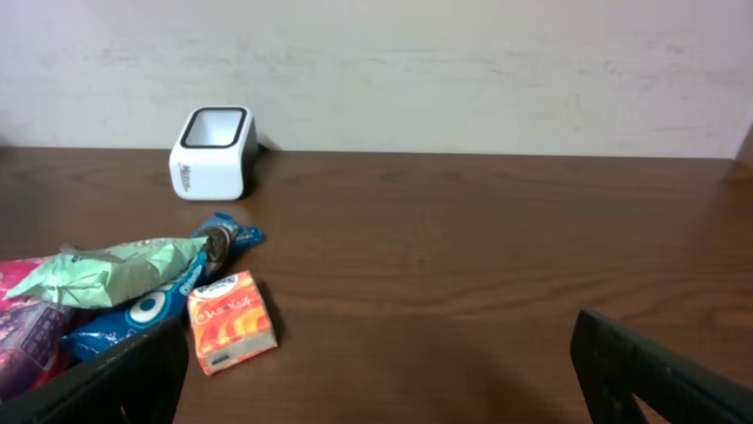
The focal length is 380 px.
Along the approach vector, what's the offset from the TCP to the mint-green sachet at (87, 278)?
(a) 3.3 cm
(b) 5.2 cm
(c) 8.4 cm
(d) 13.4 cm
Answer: (d)
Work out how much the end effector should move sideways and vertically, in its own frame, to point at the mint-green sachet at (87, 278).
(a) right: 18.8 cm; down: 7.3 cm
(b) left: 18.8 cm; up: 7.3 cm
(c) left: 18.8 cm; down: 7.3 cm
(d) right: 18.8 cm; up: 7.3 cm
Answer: (c)
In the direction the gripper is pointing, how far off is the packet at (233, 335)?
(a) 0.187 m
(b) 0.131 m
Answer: (b)
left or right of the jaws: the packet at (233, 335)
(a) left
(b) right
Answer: (a)
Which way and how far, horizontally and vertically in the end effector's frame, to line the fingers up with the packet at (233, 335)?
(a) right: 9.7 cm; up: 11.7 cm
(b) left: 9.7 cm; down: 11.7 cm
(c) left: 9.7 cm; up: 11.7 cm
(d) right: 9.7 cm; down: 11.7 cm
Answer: (b)
